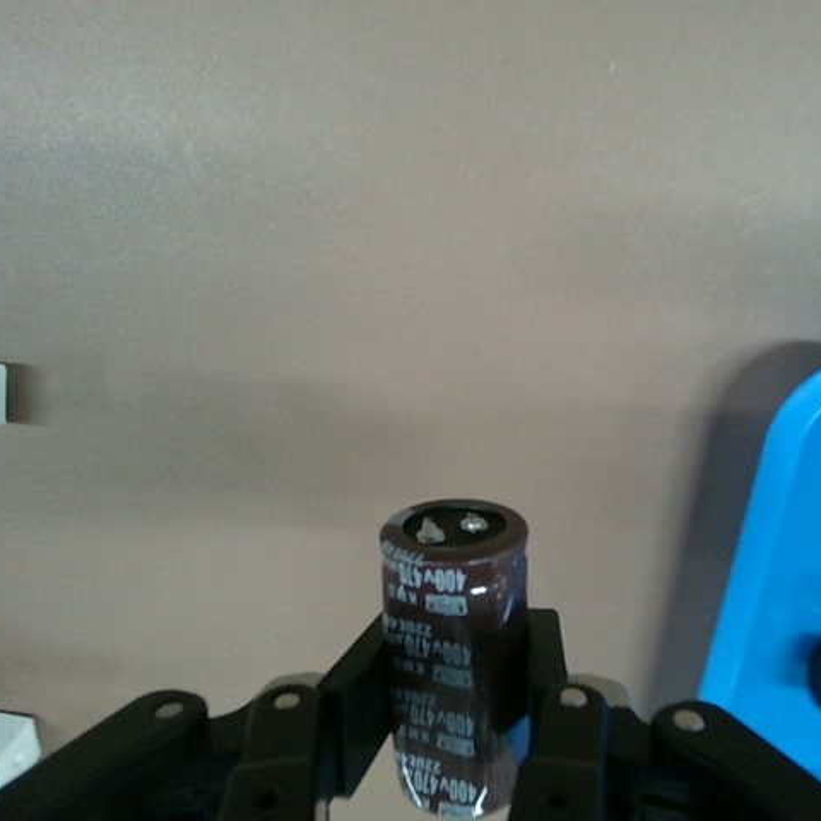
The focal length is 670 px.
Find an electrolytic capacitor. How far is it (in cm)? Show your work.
Location: (448, 642)
Endpoints: (392, 659), (525, 659)
Apparent size = 525 - 392 = 133 px
Real size ~ 2.7 cm
Depth = focal length * real size / apparent size = 670 * 2.7 / 133 = 13.6 cm
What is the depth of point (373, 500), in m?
0.280
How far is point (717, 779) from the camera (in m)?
0.096
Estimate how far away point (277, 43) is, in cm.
22.6
